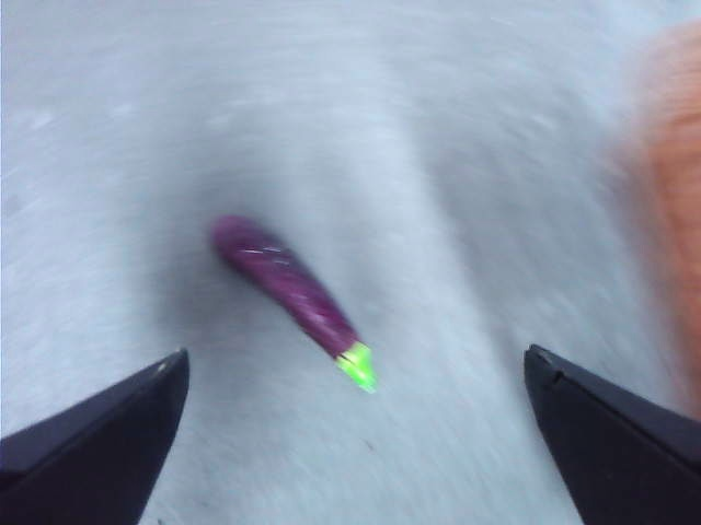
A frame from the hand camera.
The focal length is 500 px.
Distance from the fingertips to the green cap: 9.6 inches.
To grasp the eggplant @ (254,251), the jaws have to slide left.
